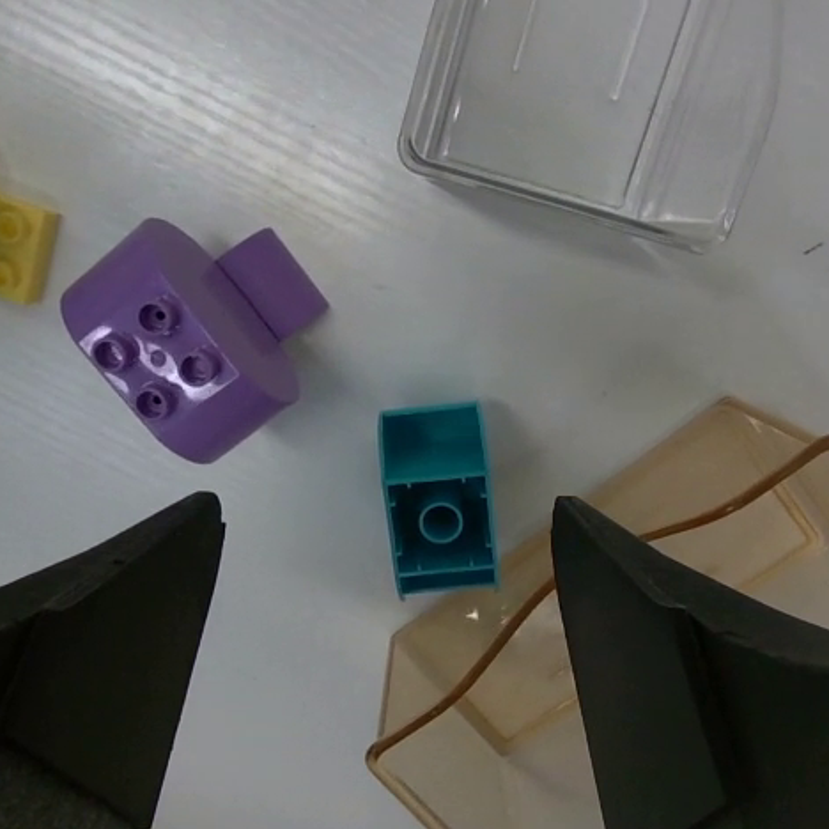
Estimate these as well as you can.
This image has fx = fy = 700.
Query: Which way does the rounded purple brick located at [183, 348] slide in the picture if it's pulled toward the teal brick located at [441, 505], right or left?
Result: right
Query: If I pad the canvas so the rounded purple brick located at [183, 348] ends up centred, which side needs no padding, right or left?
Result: right
